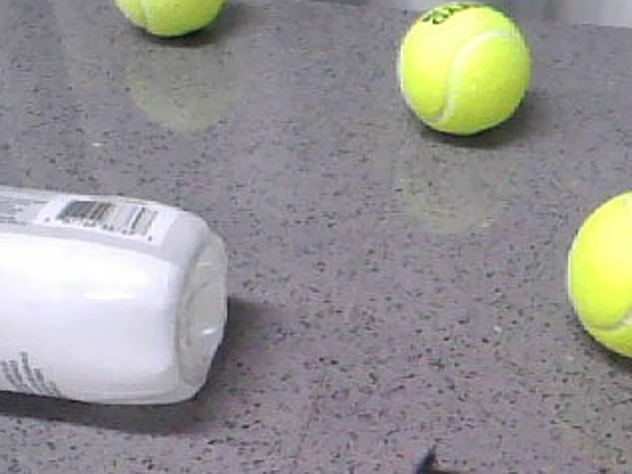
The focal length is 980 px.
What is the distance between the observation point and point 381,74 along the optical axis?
0.578 m

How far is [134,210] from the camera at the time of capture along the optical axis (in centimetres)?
34.8

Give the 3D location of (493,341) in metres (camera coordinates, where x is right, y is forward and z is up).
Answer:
(0.072, 0.390, -0.042)

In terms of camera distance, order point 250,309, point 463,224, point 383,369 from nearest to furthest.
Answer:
point 383,369
point 250,309
point 463,224

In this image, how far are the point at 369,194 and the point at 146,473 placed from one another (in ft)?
0.624

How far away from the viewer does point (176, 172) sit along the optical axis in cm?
49.9

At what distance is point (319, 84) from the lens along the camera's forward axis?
0.571m

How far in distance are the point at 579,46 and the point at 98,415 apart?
385 millimetres

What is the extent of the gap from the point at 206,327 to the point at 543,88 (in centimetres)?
29.0

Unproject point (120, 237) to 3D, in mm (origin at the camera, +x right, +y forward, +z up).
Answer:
(-65, 337, -1)

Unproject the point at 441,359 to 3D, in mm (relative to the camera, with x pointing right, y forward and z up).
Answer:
(49, 383, -48)

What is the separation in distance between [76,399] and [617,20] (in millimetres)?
451

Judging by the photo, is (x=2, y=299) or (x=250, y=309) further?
(x=250, y=309)

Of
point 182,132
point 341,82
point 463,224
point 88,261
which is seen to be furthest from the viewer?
point 341,82

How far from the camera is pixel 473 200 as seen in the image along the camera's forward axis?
0.472 meters

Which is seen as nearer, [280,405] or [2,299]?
[2,299]

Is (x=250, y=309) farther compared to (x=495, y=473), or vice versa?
(x=250, y=309)

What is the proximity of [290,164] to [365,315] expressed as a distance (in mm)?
124

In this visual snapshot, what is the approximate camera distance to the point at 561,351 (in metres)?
0.384

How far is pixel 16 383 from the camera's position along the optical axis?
344mm

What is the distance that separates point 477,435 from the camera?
0.350 m

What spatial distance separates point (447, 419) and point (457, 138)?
0.203 m

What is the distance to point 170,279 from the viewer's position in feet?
1.084
